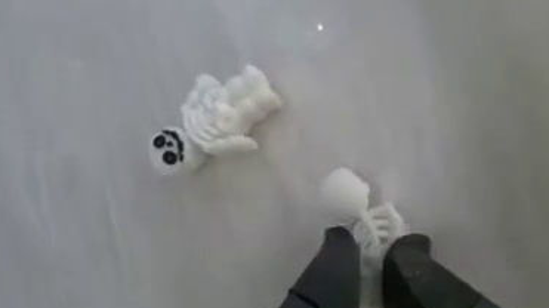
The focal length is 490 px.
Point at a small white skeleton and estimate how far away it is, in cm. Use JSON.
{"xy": [224, 108], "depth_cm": 11.4}
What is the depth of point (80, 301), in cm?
13.1
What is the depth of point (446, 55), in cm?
11.1
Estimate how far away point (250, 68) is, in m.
0.12
